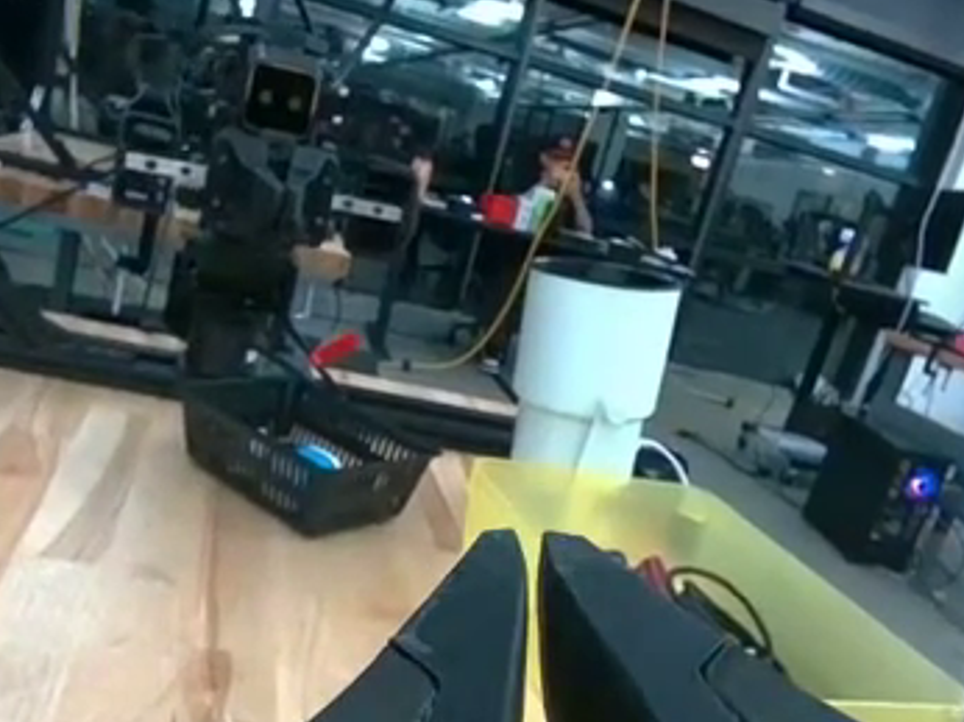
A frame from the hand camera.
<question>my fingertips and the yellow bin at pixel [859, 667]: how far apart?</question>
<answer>The gap is 437 millimeters.</answer>
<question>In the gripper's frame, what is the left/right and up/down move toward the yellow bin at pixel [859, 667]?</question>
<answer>It's 200 millimeters to the right and 233 millimeters down in the gripper's frame.</answer>
